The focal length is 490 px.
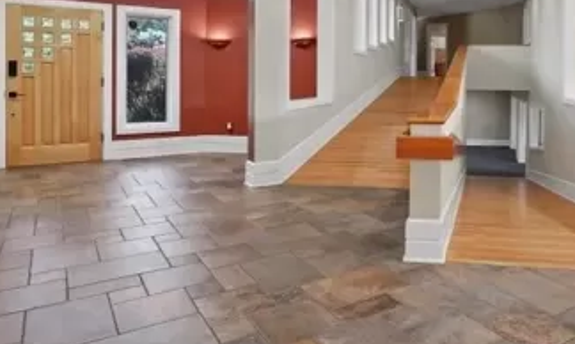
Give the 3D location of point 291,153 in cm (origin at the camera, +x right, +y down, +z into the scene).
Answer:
(11, -23, 542)

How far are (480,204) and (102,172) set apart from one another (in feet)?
14.1

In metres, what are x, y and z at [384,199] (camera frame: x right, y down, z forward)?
(0.92, 0.23, 4.53)

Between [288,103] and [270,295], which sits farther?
[288,103]

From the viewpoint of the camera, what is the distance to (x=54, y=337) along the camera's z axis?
2.55 metres

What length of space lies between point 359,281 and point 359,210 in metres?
1.45

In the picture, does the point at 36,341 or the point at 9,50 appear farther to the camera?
the point at 9,50

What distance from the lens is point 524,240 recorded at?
326cm

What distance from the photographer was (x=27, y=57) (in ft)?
22.3

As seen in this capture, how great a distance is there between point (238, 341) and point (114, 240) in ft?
5.92

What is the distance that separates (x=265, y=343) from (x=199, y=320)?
0.40m

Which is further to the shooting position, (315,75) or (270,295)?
(315,75)

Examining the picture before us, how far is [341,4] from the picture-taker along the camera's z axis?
6.60m

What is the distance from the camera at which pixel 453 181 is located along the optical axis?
3915 mm

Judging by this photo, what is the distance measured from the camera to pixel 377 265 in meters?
3.00

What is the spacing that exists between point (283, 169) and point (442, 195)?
7.97 feet

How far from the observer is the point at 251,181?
204 inches

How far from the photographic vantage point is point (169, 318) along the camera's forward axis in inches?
103

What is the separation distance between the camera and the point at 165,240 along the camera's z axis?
12.4ft

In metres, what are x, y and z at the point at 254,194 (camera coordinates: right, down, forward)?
(-0.23, 0.16, 4.93)

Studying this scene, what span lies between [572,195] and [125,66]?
591 centimetres

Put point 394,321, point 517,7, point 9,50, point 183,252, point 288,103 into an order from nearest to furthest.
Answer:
point 394,321, point 183,252, point 288,103, point 9,50, point 517,7

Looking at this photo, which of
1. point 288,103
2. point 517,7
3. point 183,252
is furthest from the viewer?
point 517,7
